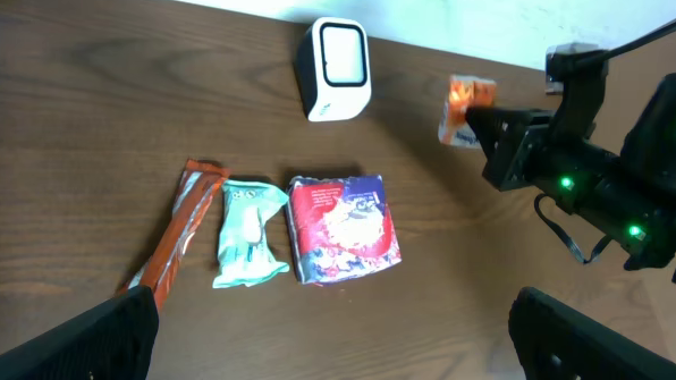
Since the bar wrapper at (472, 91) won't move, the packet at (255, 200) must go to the right in the image to meet it.
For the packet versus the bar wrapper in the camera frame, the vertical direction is down.
